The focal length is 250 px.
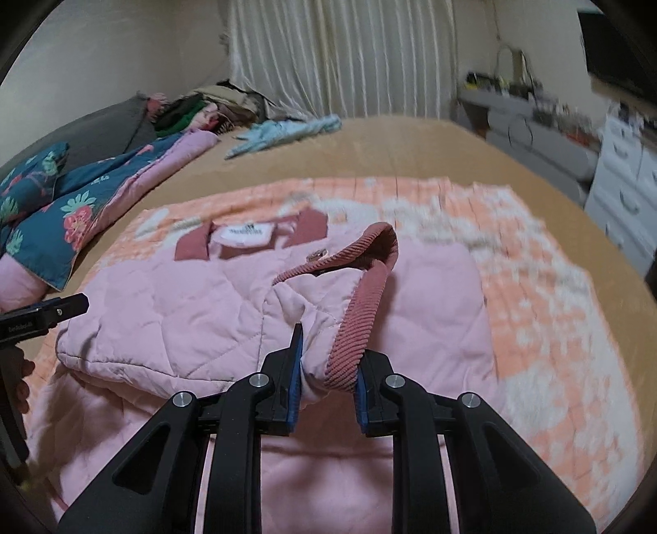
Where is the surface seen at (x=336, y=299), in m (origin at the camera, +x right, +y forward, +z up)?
(0.005, 0.121, -0.014)

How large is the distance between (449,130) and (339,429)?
4.097 ft

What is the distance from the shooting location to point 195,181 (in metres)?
0.73

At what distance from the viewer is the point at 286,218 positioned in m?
0.38

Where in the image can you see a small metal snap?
(316, 256)

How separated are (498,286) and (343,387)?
261 millimetres

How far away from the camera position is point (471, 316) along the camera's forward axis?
0.18 m

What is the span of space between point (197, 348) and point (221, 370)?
1.02 inches

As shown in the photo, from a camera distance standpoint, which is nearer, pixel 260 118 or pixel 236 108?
pixel 236 108

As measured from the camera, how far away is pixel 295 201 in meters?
0.47

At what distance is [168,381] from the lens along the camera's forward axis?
0.14m

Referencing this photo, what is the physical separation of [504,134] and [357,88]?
142.2cm

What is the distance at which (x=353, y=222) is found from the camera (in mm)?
390

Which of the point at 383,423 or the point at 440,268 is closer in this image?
the point at 383,423

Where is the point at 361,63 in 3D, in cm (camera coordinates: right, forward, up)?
(33.4, 177.6, 194.9)

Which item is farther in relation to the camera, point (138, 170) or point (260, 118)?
point (260, 118)

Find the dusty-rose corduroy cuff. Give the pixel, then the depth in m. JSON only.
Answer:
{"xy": [362, 327], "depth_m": 0.102}

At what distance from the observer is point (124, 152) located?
3.906 feet

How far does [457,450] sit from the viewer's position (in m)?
0.05
